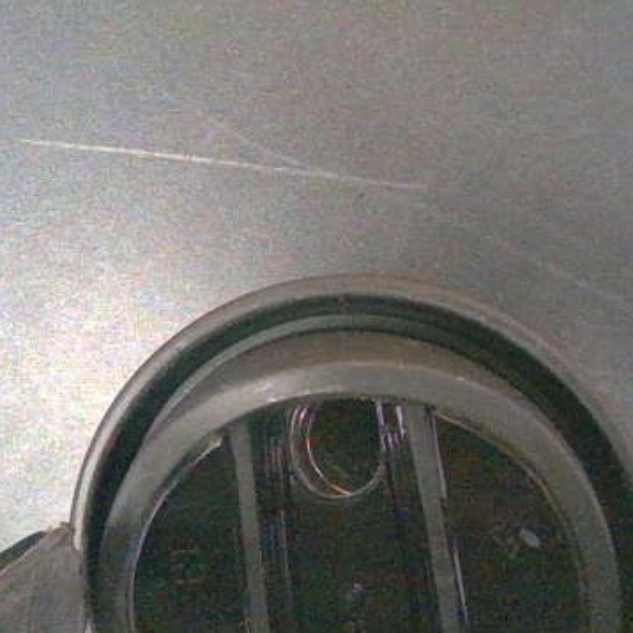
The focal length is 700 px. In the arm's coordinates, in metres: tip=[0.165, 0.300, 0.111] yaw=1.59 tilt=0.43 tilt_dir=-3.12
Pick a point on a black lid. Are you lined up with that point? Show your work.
Black lid: pixel (361, 518)
Going straight down, the gripper lands at: (364, 566)
Gap right in the image ≈ -0.001 m
Gap up in the image ≈ 0.007 m
Image right, in the arm's axes = (cos(yaw), sin(yaw)) = (cos(1.59), sin(1.59)) = (-0.019, 1.000)
Image up, in the arm's axes = (-sin(yaw), cos(yaw)) = (-1.000, -0.019)
Move = gap right · image right + gap up · image up = -0.001 · (-0.019, 1.000) + 0.007 · (-1.000, -0.019) = (-0.007, -0.001) m
Target = tip + move = (0.165, 0.300) + (-0.007, -0.001) = (0.158, 0.299) m
Length of the move = √((-0.007)² + (-0.001)²) = 0.007 m
Lined up (within 0.02 m)? 0.007 < 0.02, so yes
